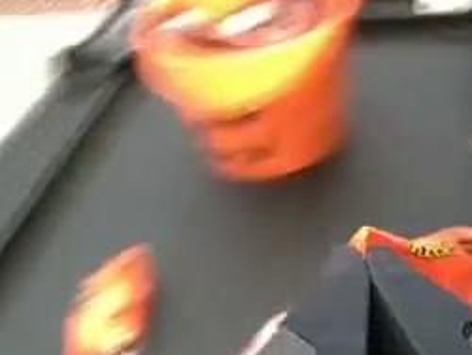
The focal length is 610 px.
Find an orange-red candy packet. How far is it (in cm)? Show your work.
Position in the image: (110, 308)
Opposite edges: (76, 300), (148, 314)
Span in the image = sqrt((148 - 76)^2 + (314 - 300)^2) = 73 px
Real span ≈ 4.4 cm
Distance = focal length * real span / span in the image = 610 * 4.4 / 73 = 36.8 cm
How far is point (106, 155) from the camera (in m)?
0.511
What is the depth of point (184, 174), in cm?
47.9
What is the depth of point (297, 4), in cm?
43.4
